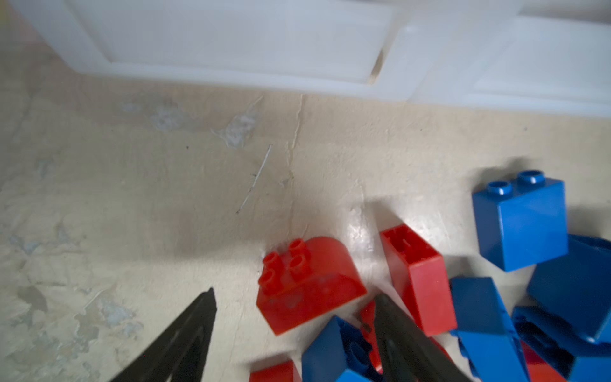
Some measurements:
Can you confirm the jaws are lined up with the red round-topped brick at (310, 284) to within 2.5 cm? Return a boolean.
True
